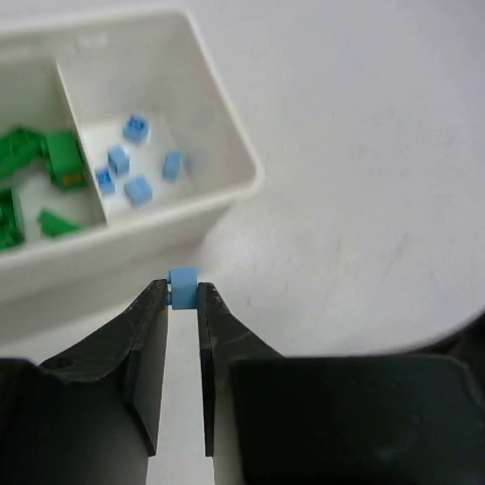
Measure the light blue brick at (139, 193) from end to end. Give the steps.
Actual span ≈ 2.0 cm
Edges: (132, 179), (144, 203)
Apparent span = sqrt((144 - 132)^2 + (203 - 179)^2) = 27 px
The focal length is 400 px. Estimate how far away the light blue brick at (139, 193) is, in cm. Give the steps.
Depth = focal length * actual span / apparent span = 400 * 2.0 / 27 = 29.6 cm
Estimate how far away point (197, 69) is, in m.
0.254
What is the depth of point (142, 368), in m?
0.082
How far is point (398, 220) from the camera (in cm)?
34.5
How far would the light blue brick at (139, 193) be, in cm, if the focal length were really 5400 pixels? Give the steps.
Depth = focal length * actual span / apparent span = 5400 * 2.0 / 27 = 400.0 cm
